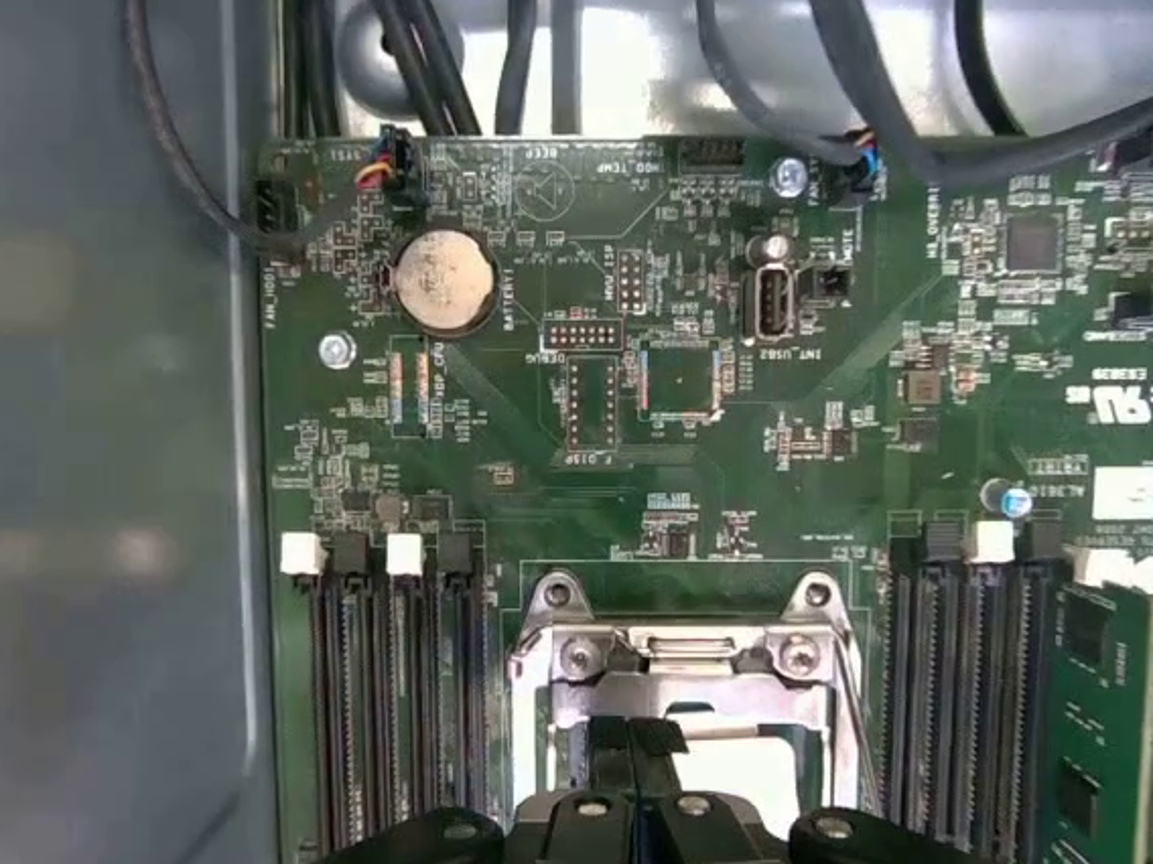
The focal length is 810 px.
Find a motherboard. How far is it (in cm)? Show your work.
Position in the image: (658, 426)
Edge pixels: (739, 774), (751, 140)
Size in the image = √((751 − 739)² + (774 − 140)²) = 634 px
Actual size ≈ 13.4 cm
Depth = focal length × actual size / size in the image = 810 × 13.4 / 634 = 17.1 cm
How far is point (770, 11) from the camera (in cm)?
17.9
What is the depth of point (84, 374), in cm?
11.6
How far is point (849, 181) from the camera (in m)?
0.157
